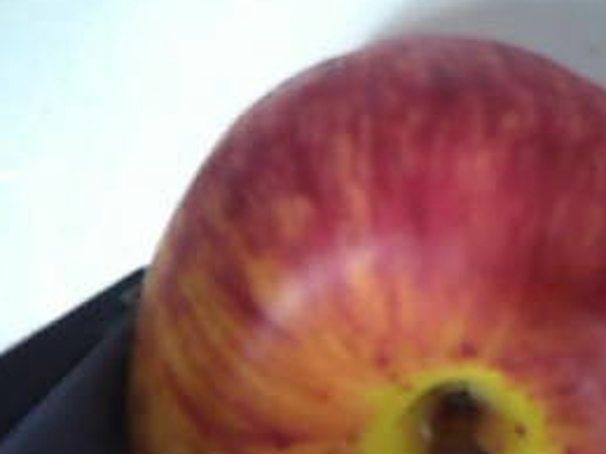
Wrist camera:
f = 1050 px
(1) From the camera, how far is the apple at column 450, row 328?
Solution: around 0.098 metres
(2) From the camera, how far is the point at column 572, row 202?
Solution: around 0.098 metres
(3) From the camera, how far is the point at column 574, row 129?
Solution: around 0.102 metres
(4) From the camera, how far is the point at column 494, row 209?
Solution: around 0.098 metres
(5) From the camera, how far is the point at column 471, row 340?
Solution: around 0.099 metres
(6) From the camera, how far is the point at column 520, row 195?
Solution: around 0.098 metres
